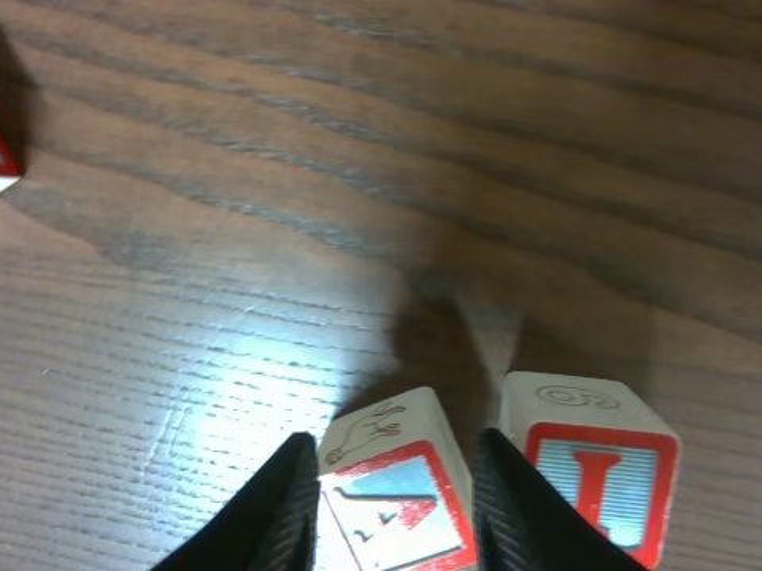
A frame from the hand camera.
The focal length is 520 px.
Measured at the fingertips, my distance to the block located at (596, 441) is four centimetres.
